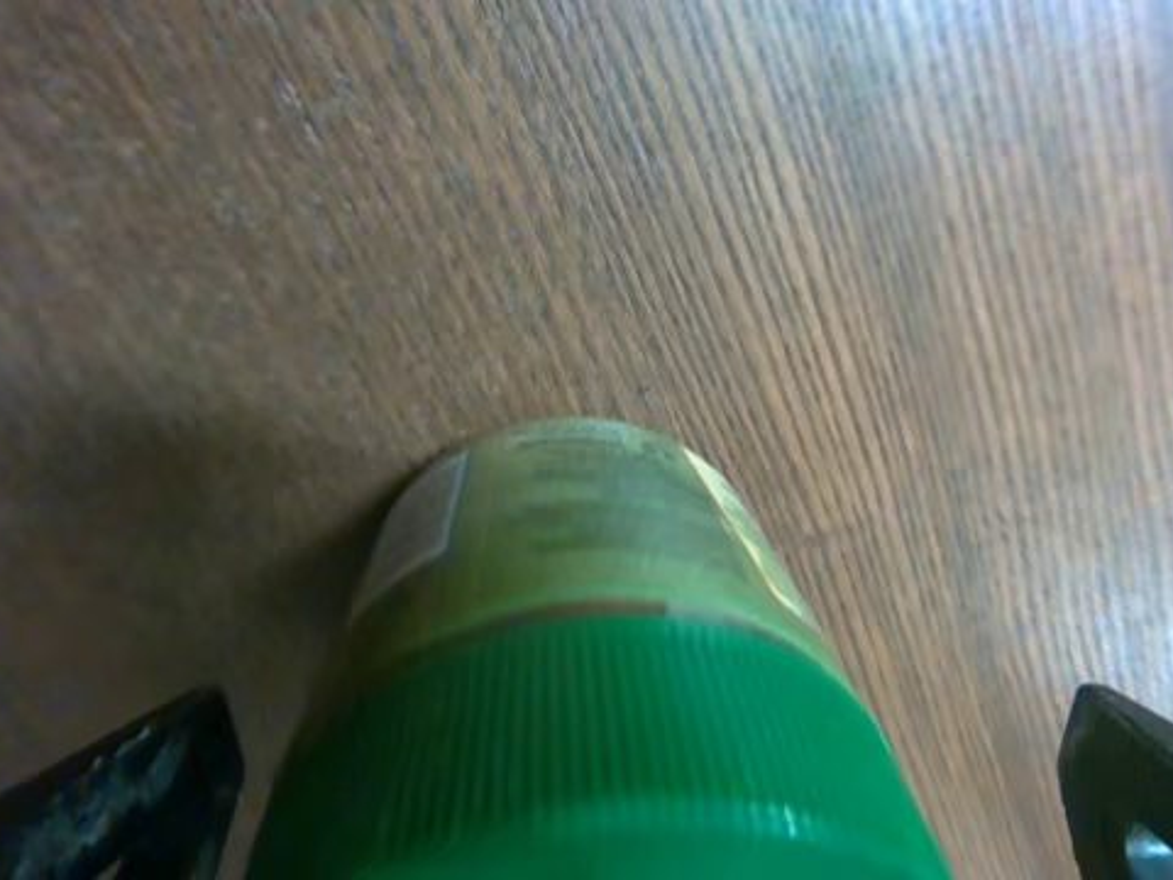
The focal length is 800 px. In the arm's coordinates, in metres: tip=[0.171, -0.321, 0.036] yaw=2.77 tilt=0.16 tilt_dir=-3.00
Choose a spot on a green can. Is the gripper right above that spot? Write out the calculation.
Green can: at (592, 719)
Going straight down, the gripper lands at: (620, 545)
Error right in the image ≈ -0.009 m
Error up in the image ≈ 0.026 m (measured parallel to the ground, though from here the point appears below the landing spot)
Image right, in the arm's axes = (cos(yaw), sin(yaw)) = (cos(2.77), sin(2.77)) = (-0.932, 0.363)
Image up, in the arm's axes = (-sin(yaw), cos(yaw)) = (-0.363, -0.932)
Move = error right · image right + error up · image up = -0.009 · (-0.932, 0.363) + 0.026 · (-0.363, -0.932) = (-0.001, -0.027) m
Target = tip + move = (0.171, -0.321) + (-0.001, -0.027) = (0.170, -0.348) m
Distance to move = √((-0.001)² + (-0.027)²) = 0.027 m
Lined up (within 0.02 m)? 0.027 ≥ 0.02, so no
